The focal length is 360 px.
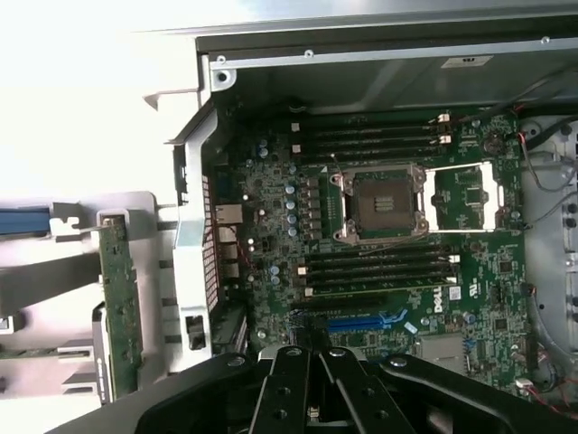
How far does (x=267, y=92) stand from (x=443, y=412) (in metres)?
0.25

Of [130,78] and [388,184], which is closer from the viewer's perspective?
[130,78]

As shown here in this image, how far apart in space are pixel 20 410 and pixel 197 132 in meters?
0.37

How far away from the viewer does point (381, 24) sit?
197mm

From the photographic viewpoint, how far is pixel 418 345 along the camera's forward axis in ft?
1.17

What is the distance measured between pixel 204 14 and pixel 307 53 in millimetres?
61

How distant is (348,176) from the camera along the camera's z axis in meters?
0.35

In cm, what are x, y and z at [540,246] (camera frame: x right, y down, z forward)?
(26.8, 2.6, 37.4)

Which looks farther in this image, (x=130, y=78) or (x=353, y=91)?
(x=353, y=91)

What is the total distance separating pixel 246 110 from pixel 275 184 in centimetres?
7.5

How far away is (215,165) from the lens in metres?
0.33

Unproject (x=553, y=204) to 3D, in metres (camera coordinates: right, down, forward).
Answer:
(0.280, -0.018, 0.371)

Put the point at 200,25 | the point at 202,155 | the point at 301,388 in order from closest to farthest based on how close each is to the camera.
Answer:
the point at 301,388, the point at 200,25, the point at 202,155

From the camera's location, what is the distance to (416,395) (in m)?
0.09

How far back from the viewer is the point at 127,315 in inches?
12.73

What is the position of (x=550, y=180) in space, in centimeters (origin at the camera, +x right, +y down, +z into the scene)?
(27.6, -4.3, 37.0)

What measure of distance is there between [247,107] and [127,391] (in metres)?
0.27

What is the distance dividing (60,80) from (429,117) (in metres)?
0.38

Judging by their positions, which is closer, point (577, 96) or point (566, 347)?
point (577, 96)

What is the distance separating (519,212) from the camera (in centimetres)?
35.7

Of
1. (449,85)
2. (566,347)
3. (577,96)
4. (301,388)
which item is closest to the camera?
(301,388)

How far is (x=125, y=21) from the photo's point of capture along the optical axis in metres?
0.20

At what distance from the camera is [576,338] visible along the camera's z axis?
373 mm
